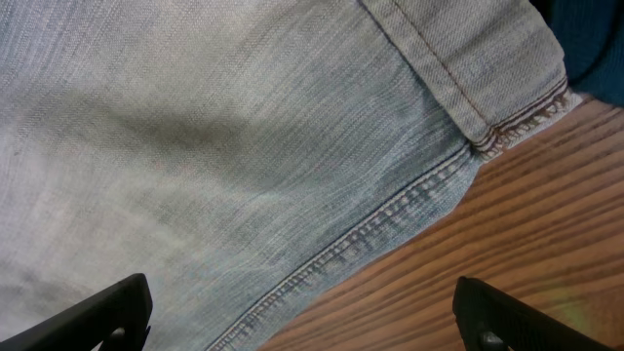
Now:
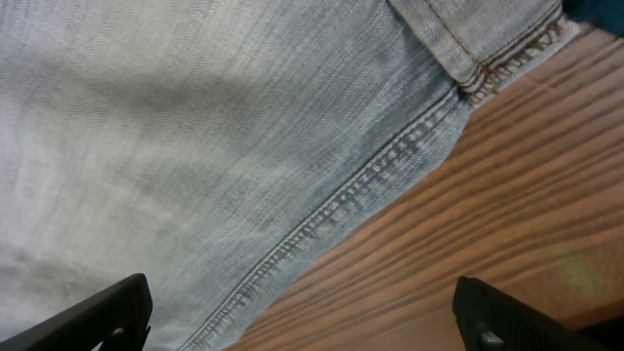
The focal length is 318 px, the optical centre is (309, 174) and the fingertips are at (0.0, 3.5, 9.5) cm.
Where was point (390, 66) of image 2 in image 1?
[408, 121]
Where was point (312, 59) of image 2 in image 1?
[335, 110]
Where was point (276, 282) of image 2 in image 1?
[280, 314]
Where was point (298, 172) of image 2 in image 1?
[313, 211]
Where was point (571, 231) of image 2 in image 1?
[570, 278]
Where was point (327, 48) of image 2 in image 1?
[350, 101]
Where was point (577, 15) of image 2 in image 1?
[581, 89]
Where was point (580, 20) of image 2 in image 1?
[583, 93]
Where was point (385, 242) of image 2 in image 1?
[390, 280]
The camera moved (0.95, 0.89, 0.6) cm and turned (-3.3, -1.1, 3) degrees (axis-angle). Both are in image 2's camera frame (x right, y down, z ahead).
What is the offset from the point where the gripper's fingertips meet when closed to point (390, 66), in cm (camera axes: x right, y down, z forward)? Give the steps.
Same point in image 1: (408, 121)
Lens distortion: small
Corrected for the turn = (408, 121) rotated by (3.3, 1.1, -3) degrees = (413, 96)
Parallax in y = 96 - 66 = 30 px
Pixels from centre = 96 - 174 = -78 px
Depth = (focal length * move down - pixels from centre * move ahead) / parallax = (318 * 0.89 - (-78) * 0.6) / 30 = (283.02 - (-46.8)) / 30 = 329.82 / 30 = 11.0 cm
Right of the camera = (x - centre x) * depth / focal length = (390 - 309) * 11.0 / 318 = 2.8 cm
Down from the camera = (y - centre y) * depth / focal length = (66 - 174) * 11.0 / 318 = -3.7 cm
Offset = (right, down, depth) - fingertips = (2.8, -3.7, 11.0) - (0.0, 3.5, 9.5) = (2.8, -7.2, 1.5) cm
Between the fingers? no
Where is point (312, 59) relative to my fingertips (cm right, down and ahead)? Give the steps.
Same point in image 1: (335, 110)
Lens distortion: small
Corrected for the turn = (335, 110) rotated by (3.3, 1.1, -3) degrees = (338, 89)
Parallax in y = 89 - 59 = 30 px
Pixels from centre = 89 - 174 = -85 px
Depth = (focal length * move down - pixels from centre * move ahead) / parallax = (318 * 0.89 - (-85) * 0.6) / 30 = (283.02 - (-51)) / 30 = 334.02 / 30 = 11.1 cm
Right of the camera = (x - centre x) * depth / focal length = (312 - 309) * 11.1 / 318 = 0.1 cm
Down from the camera = (y - centre y) * depth / focal length = (59 - 174) * 11.1 / 318 = -4.0 cm
Offset = (right, down, depth) - fingertips = (0.1, -4.0, 11.1) - (0.0, 3.5, 9.5) = (0.1, -7.5, 1.6) cm
Between the fingers? no
